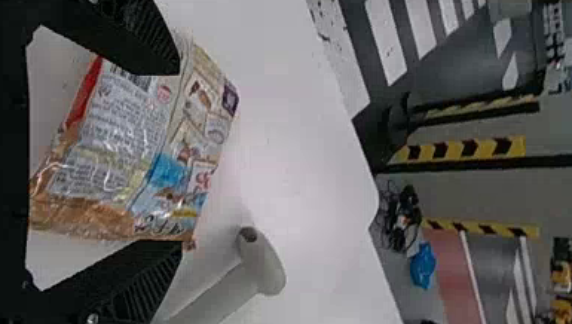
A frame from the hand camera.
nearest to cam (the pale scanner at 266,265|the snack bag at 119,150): The snack bag
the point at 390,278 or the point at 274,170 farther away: The point at 390,278
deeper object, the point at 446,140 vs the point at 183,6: The point at 446,140
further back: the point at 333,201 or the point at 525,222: The point at 525,222
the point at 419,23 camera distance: 286.8 centimeters
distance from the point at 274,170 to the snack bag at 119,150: 23.2 centimeters
